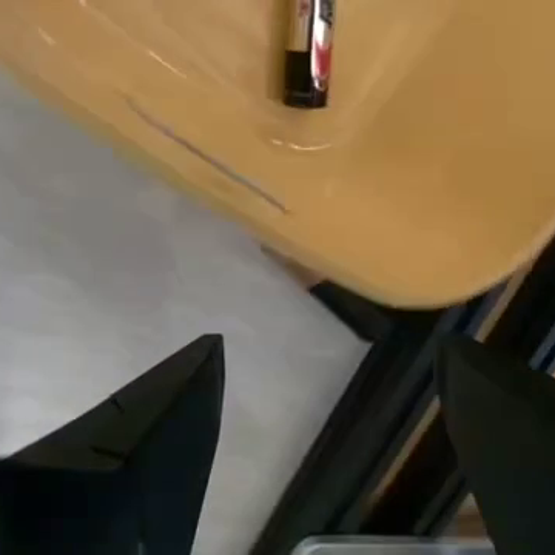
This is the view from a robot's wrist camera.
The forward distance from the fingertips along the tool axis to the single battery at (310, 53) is 1.2 in.
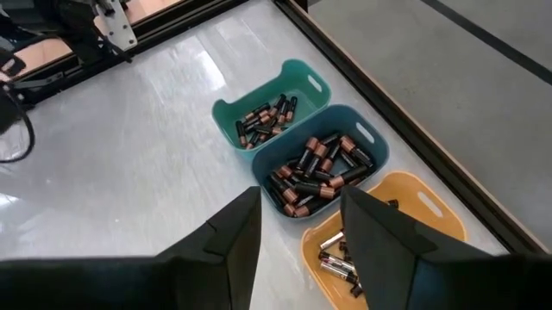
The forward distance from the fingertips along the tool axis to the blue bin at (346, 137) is 10.6 in.
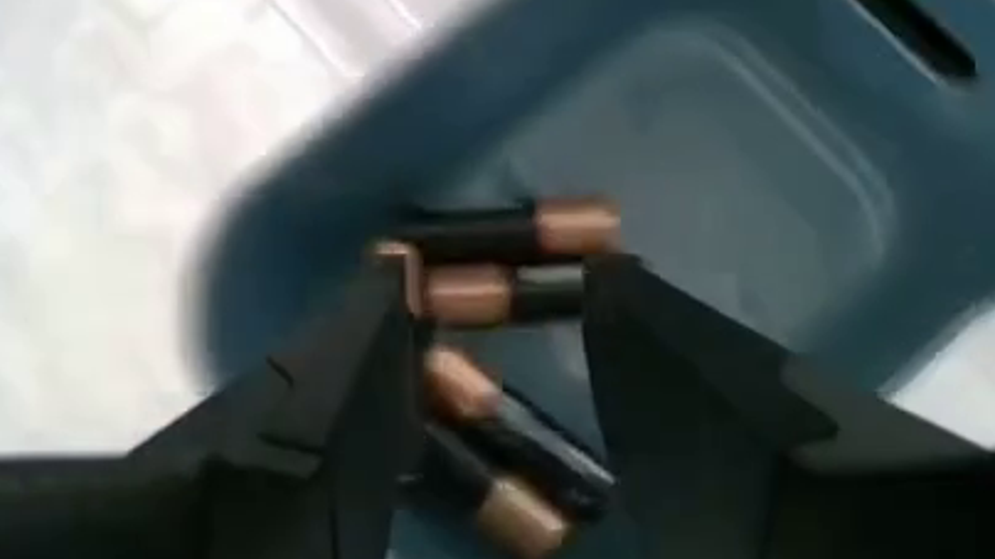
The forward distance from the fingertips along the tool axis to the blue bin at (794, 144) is 3.3 in.
